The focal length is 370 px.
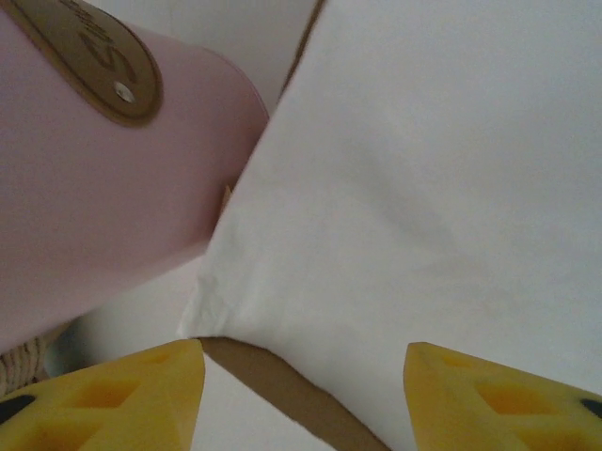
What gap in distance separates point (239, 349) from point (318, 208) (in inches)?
2.63

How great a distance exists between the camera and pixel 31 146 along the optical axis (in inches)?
2.86

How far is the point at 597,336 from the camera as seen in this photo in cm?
11.5

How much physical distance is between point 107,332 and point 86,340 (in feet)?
0.085

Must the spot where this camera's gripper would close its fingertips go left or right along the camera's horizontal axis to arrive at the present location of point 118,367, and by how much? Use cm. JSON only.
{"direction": "left", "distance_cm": 3.8}

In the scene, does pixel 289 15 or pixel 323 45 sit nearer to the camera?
pixel 323 45

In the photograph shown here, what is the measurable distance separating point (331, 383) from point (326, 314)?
0.097 ft

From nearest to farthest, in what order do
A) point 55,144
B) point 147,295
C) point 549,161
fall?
1. point 55,144
2. point 549,161
3. point 147,295

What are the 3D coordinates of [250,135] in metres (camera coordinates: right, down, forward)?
(-0.020, -0.037, 0.153)

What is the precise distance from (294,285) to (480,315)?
0.066m

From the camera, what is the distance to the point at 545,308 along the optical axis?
0.394 ft

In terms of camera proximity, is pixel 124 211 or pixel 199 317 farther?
pixel 199 317

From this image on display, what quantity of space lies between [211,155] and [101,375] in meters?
0.079

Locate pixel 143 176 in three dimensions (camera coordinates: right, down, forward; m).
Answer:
(-0.042, -0.013, 0.100)

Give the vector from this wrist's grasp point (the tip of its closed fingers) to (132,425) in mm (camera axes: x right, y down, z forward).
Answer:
(-28, -2, -36)

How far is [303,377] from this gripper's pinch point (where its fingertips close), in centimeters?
6.6

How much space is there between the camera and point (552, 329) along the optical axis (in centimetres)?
12.0

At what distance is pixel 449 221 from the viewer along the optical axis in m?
0.125

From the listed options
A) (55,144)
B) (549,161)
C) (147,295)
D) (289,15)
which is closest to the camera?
(55,144)

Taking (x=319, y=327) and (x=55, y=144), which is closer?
(x=55, y=144)

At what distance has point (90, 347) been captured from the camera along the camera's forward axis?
260 mm

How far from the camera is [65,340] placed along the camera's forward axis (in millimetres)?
269

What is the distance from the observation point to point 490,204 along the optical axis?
11.9 cm

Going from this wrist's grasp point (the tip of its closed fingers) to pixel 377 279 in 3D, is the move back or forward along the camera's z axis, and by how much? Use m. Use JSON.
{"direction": "forward", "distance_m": 0.042}

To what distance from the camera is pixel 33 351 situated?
0.207 meters

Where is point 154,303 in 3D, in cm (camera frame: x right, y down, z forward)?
(-8.9, 4.8, 22.7)

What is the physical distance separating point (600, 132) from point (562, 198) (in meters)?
0.020
